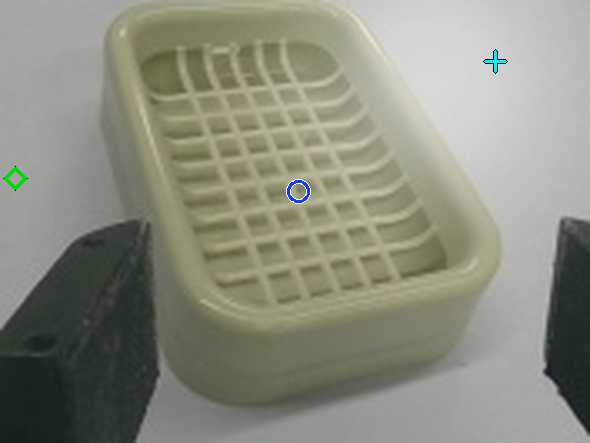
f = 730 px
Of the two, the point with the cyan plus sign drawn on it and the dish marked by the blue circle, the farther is the point with the cyan plus sign drawn on it.
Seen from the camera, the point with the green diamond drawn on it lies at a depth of 20.9 centimeters.
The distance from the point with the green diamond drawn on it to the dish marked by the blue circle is 8.3 centimeters.
